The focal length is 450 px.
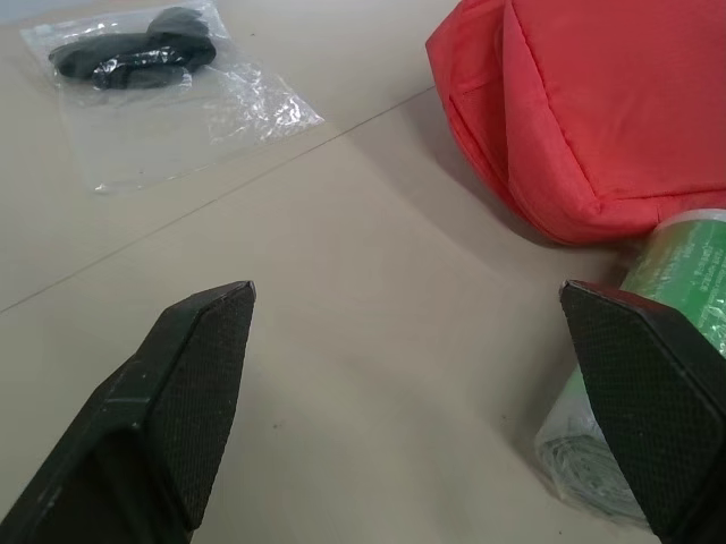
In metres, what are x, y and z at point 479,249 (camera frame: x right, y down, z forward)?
(0.061, -0.013, 0.237)

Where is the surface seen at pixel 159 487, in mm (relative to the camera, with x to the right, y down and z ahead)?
(-28, 29, 61)

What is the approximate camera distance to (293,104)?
0.32 metres

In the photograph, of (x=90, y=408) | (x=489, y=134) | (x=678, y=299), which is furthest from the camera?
(x=489, y=134)

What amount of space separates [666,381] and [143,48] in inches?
15.21

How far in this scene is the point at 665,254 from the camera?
195 mm

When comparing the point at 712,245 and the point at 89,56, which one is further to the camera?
the point at 89,56

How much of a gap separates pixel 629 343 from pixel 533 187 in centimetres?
18.0

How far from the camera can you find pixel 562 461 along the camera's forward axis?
6.34 inches

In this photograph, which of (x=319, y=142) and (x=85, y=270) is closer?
(x=85, y=270)

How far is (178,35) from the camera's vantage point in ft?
1.12

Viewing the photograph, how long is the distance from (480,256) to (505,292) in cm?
2.5

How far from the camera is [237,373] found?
0.289 feet

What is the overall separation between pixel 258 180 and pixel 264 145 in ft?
0.11

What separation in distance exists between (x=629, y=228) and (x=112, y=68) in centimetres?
35.4

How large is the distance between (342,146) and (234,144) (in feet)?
0.23

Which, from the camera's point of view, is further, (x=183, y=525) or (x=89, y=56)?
(x=89, y=56)

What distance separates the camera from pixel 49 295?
20.6cm

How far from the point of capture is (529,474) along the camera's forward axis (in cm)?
16.8

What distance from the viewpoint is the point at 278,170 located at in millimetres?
278

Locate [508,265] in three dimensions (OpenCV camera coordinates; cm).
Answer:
(7.5, -0.4, 22.9)

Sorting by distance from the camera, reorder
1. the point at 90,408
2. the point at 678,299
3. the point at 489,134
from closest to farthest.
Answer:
the point at 90,408
the point at 678,299
the point at 489,134

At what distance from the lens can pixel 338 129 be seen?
30.6cm
